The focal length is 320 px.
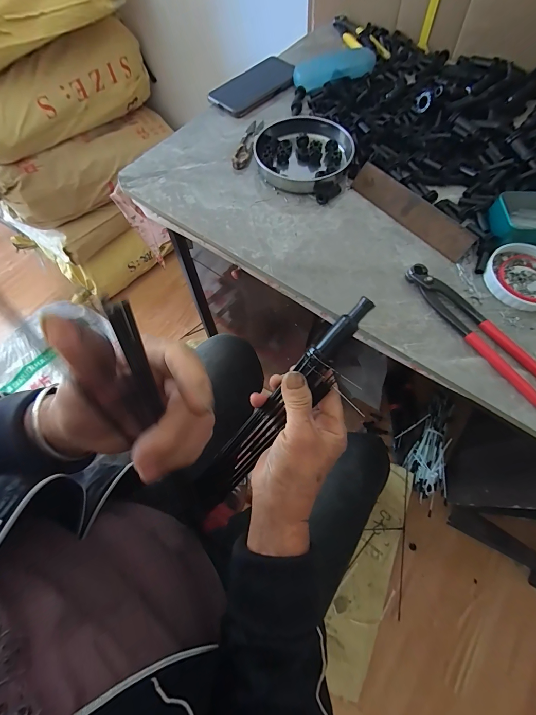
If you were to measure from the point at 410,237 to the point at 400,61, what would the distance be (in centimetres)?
43.9

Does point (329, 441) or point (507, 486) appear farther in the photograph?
point (507, 486)

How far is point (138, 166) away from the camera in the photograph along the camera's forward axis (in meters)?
0.479

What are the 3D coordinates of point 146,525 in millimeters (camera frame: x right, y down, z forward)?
(-132, 183, 343)

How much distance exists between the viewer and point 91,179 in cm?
100.6

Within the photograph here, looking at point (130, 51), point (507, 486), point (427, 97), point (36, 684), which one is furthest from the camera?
point (130, 51)

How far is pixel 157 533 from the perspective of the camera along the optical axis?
1.104 ft

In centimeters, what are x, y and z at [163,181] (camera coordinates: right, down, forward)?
(-15.4, -26.1, 46.7)

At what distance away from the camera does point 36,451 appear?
220 millimetres

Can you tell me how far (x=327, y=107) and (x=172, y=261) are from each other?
0.982m

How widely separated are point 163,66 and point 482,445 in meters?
1.708

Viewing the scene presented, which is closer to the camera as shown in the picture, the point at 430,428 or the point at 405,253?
the point at 405,253

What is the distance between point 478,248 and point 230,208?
1.087 ft

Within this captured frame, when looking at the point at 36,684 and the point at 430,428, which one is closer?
the point at 36,684

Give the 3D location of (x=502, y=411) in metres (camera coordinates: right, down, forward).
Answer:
(0.242, 0.056, 0.326)

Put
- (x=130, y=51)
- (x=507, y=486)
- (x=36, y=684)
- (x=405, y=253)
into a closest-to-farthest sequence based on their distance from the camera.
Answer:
1. (x=36, y=684)
2. (x=405, y=253)
3. (x=507, y=486)
4. (x=130, y=51)

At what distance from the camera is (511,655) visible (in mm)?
877

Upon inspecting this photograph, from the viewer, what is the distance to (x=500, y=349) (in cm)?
35.4

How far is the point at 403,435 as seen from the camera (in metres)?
1.068

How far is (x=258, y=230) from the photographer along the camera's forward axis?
1.384 ft

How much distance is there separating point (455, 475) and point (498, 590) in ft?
1.123

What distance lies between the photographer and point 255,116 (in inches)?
21.20

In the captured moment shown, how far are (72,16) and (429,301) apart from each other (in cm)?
113.4
